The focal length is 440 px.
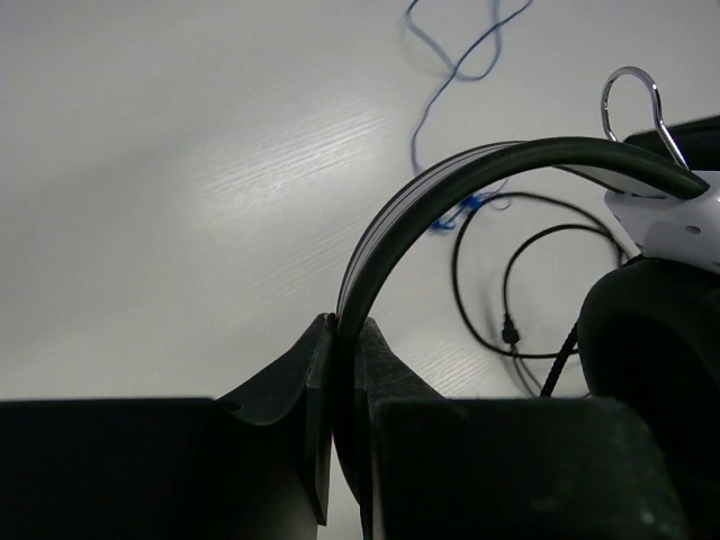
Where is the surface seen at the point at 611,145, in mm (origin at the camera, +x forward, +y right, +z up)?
(115, 66, 35)

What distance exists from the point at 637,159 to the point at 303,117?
30.5 centimetres

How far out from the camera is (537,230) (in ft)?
1.450

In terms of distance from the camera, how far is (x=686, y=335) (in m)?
0.139

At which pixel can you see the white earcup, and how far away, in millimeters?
[676,231], 134 millimeters

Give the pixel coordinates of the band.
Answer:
[449, 186]

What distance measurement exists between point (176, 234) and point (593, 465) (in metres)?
0.345

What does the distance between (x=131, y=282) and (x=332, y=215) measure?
164 millimetres

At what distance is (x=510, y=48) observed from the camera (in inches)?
17.86

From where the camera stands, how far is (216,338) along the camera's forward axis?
0.335m

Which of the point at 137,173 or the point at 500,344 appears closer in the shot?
the point at 137,173

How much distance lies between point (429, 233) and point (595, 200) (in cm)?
20.6

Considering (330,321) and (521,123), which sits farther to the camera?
(521,123)

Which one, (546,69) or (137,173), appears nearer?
(137,173)

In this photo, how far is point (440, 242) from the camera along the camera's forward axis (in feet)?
1.328

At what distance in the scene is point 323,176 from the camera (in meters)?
0.375

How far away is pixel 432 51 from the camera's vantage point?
1.388 feet

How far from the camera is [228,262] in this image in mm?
344

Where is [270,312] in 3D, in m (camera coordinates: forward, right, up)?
(0.350, -0.074, -0.029)
